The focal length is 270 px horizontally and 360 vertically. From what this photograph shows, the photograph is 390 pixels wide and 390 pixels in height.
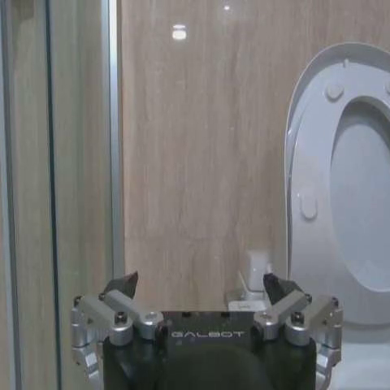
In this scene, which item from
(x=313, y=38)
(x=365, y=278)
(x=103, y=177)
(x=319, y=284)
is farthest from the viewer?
(x=313, y=38)

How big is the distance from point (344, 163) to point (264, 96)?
0.32 meters

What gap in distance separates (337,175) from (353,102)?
12.5 cm

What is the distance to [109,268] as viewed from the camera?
76.0cm

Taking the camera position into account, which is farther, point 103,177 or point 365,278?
point 103,177

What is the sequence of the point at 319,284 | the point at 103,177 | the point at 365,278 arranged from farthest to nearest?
the point at 103,177 → the point at 365,278 → the point at 319,284

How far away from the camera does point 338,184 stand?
591mm

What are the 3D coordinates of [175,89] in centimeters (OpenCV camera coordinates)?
(-6.5, -24.6, 81.7)

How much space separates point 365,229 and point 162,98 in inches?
23.51

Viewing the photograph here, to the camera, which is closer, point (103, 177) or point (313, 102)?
point (313, 102)

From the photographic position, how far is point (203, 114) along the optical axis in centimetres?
82.3

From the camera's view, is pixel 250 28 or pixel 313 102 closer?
pixel 313 102

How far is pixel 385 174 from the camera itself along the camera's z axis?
0.60 m

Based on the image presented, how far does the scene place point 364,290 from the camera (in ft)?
1.62

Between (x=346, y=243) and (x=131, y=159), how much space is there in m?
0.60

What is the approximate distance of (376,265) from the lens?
0.57 m

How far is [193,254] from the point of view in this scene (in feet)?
2.67

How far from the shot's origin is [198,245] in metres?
0.81

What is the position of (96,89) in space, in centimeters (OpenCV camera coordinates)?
(-28.1, -22.2, 73.9)

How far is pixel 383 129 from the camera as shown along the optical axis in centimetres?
59.9

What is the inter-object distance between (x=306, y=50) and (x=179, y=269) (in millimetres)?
650

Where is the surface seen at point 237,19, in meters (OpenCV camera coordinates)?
(0.128, -0.404, 0.816)

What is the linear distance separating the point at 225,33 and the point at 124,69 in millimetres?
321
